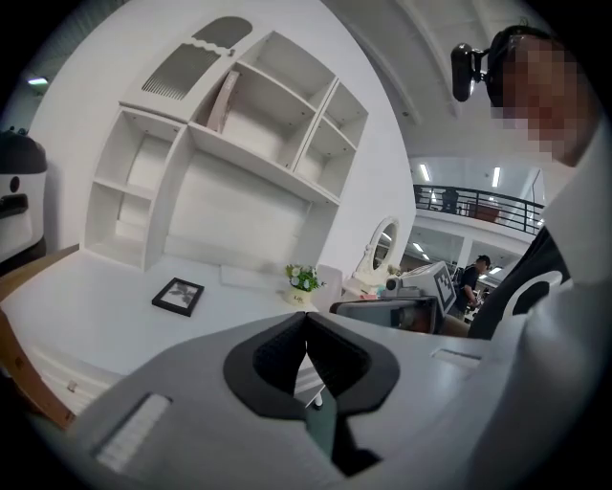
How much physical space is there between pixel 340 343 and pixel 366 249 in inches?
58.32

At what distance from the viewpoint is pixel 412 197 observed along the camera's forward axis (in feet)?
6.26

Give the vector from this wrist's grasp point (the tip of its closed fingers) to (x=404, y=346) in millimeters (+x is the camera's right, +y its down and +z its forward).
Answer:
(37, -6, -60)

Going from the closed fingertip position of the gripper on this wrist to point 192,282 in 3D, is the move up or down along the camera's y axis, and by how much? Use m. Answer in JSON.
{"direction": "down", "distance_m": 0.092}

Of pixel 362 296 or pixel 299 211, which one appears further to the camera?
pixel 362 296

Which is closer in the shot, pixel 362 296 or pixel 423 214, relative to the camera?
pixel 362 296

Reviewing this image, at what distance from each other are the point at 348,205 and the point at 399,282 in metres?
1.00

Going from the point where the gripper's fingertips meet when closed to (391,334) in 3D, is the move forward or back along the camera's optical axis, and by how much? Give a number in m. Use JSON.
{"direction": "back", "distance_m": 0.048}

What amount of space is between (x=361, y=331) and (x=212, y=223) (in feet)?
2.55

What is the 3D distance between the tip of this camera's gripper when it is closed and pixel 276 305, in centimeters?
51.3

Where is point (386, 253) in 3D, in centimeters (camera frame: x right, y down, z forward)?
(102.6, 11.7, 168.9)

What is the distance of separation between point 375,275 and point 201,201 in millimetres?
1743

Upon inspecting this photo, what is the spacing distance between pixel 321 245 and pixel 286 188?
37.7 cm

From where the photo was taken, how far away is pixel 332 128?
1.944 ft

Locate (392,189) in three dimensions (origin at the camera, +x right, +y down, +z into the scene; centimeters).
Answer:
(100.1, -63.6, 146.5)

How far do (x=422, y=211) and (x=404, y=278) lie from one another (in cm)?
534.5

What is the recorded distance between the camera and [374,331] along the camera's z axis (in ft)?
0.23

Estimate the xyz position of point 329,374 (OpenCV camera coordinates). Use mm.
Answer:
(16, 88, 76)

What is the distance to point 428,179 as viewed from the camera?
156.02 inches

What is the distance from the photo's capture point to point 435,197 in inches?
146.32

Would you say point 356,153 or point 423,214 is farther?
point 423,214

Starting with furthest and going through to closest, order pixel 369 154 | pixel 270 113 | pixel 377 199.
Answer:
1. pixel 377 199
2. pixel 369 154
3. pixel 270 113

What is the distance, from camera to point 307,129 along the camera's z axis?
53.0 centimetres

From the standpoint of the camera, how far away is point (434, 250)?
4700 mm

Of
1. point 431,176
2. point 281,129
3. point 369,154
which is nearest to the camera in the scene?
point 281,129

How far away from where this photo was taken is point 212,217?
2.101 feet

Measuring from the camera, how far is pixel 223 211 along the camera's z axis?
2.170 ft
